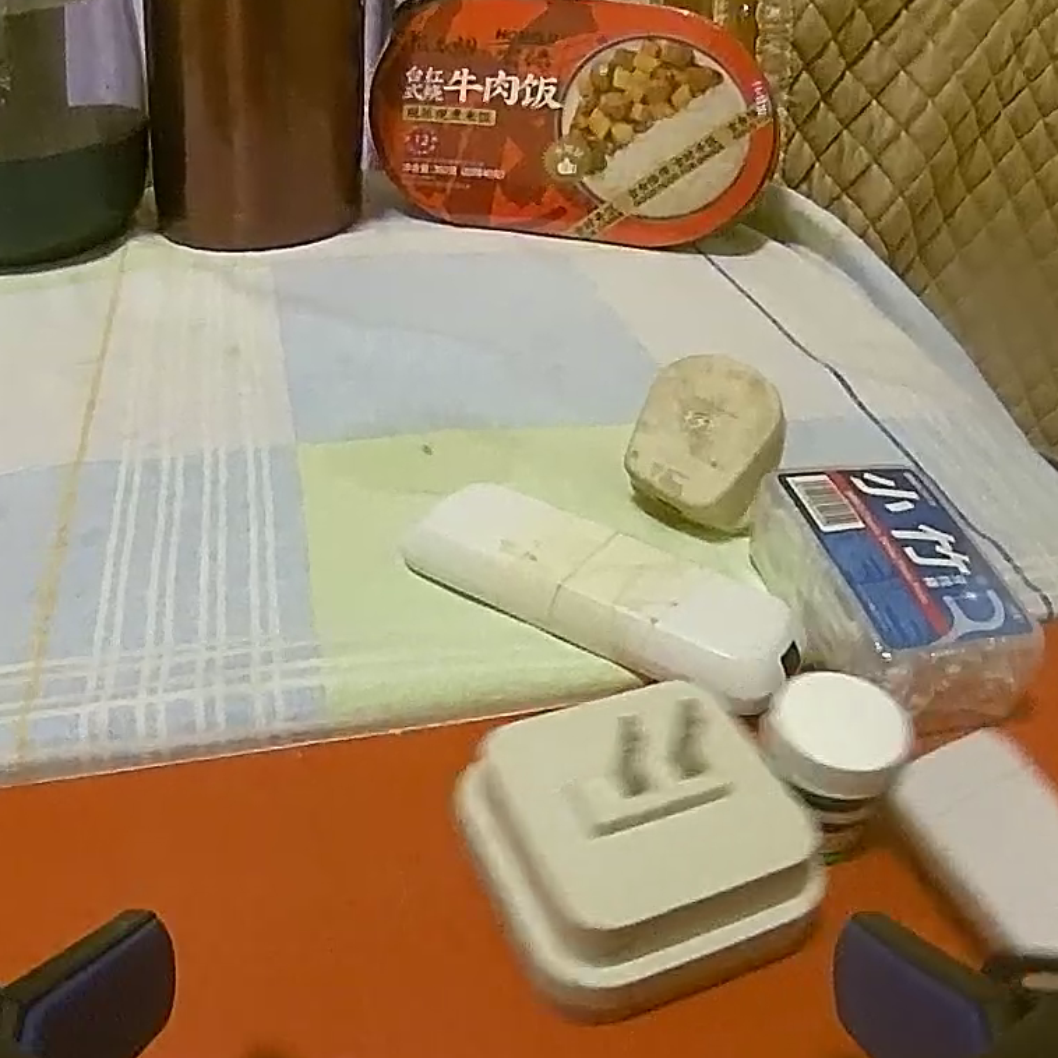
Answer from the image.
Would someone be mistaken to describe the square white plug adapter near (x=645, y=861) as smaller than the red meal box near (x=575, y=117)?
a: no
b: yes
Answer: a
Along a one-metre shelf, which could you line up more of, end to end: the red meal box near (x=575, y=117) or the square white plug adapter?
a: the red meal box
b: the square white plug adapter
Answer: b
